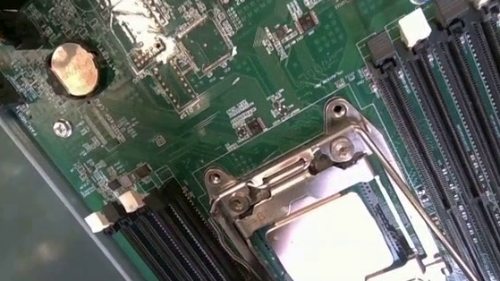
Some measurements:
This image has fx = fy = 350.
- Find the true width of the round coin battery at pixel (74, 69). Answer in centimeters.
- 2 centimeters
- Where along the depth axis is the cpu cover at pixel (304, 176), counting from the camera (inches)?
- 5 inches
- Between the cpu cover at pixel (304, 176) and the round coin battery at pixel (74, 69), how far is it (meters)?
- 0.10 meters
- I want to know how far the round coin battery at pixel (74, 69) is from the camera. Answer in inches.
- 5 inches
